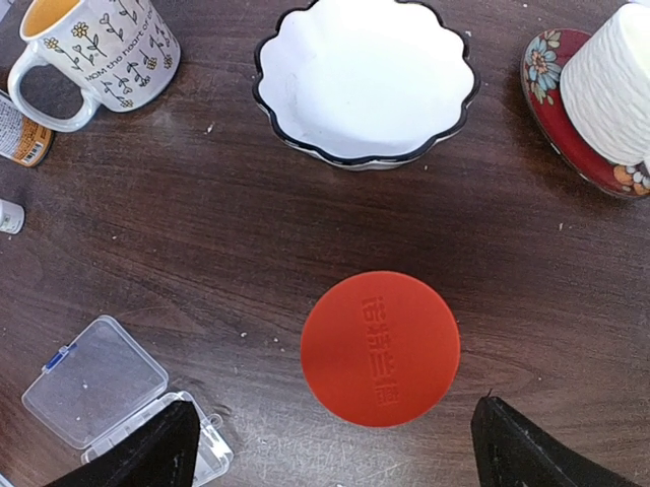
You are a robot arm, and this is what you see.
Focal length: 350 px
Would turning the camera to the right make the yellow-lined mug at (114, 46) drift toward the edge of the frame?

Yes.

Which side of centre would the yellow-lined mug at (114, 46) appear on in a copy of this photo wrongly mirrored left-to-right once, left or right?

Right.

